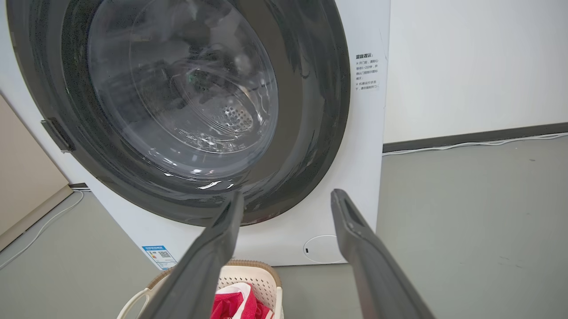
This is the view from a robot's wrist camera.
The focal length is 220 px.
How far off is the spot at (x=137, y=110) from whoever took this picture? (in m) About 0.388 m
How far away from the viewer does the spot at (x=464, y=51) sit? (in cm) About 61.5 cm
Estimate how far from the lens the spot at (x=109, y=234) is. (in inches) About 30.2 in
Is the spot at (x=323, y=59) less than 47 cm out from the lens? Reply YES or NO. YES
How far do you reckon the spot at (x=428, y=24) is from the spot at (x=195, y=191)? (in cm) About 73.2 cm
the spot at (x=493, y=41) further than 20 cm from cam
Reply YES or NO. YES
